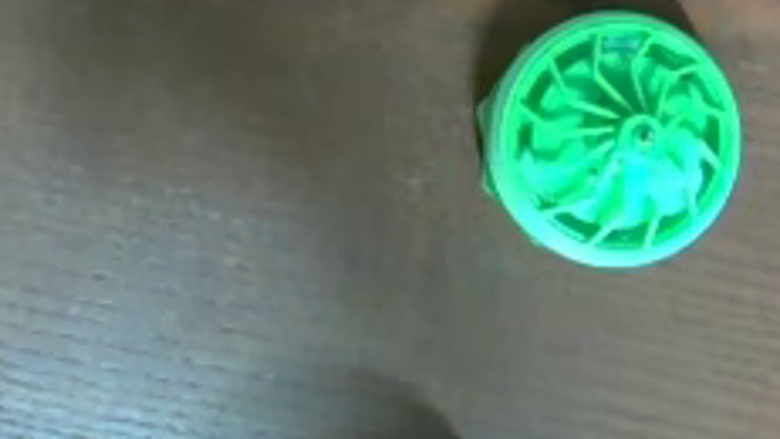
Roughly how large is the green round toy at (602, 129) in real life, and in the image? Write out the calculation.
Real span ≈ 5.2 cm
Endpoints: (523, 50), (704, 232)
Apparent span = √((704 − 523)² + (232 − 50)²) = 257 px
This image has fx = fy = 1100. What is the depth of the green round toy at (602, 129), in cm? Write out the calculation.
Depth = focal length × real span / apparent span = 1100 × 5.2 / 257 = 22.3 cm
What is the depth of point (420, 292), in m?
0.246
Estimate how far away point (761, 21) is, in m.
0.249
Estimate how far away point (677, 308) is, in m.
0.249
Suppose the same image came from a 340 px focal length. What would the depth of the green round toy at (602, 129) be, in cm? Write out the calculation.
Depth = focal length × real span / apparent span = 340 × 5.2 / 257 = 6.9 cm
